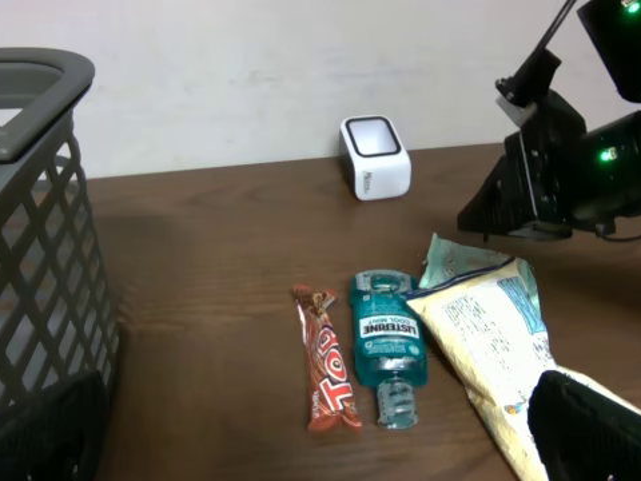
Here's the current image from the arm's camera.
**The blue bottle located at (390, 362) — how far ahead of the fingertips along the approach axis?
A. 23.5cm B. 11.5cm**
A

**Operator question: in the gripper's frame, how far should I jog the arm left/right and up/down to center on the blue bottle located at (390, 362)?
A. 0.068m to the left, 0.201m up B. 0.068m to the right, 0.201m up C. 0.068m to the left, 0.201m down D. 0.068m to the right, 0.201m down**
D

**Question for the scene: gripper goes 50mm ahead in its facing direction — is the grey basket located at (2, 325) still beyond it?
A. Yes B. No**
A

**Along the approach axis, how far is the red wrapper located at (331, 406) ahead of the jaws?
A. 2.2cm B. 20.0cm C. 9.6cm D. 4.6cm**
B

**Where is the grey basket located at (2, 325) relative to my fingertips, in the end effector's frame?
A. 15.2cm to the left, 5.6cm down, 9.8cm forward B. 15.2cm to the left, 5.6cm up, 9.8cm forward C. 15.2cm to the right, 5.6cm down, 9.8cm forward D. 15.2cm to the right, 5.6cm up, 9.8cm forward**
A

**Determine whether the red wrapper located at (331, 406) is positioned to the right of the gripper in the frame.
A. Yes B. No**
A

